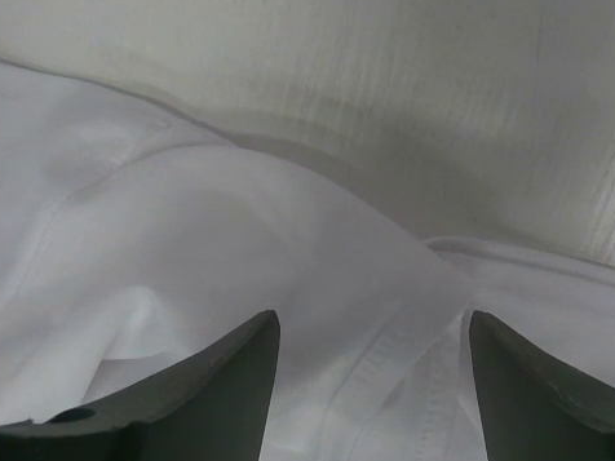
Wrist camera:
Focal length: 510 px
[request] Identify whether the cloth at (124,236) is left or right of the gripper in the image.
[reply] left
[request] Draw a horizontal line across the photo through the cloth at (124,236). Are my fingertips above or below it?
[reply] Below
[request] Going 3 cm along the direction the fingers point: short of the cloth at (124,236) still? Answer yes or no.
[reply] Yes
